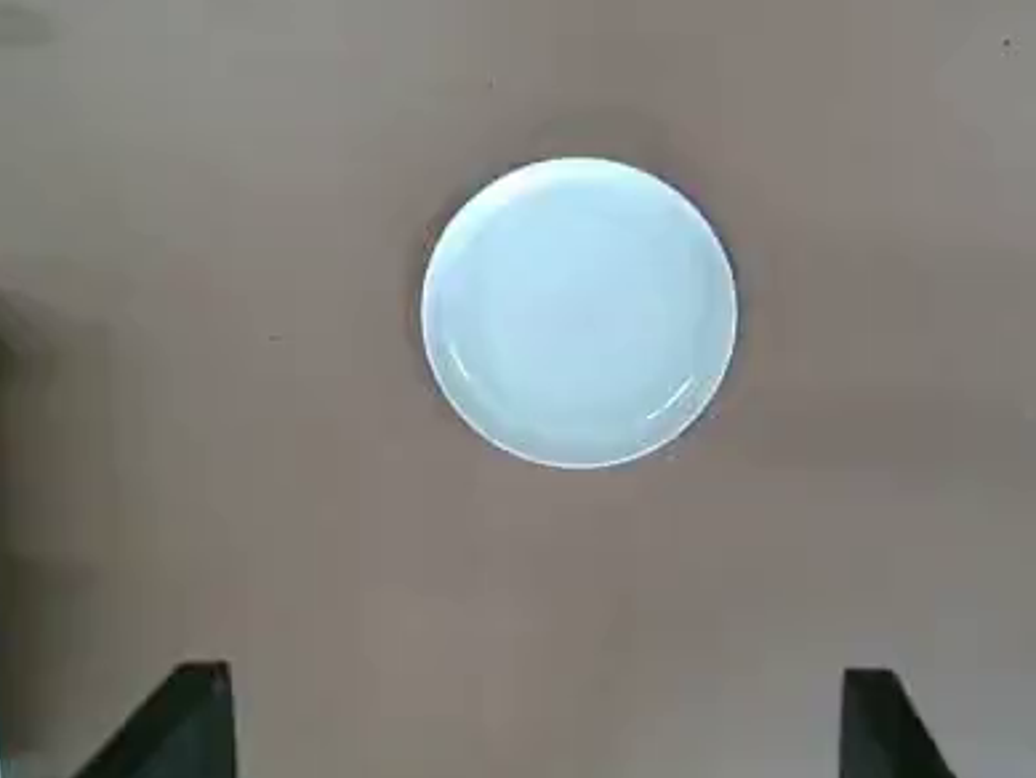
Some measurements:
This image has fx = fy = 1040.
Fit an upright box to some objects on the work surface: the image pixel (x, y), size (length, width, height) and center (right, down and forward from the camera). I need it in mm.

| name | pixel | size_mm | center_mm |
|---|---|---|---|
| white plate | [579, 313] | [182, 180, 16] | [36, -44, 620] |

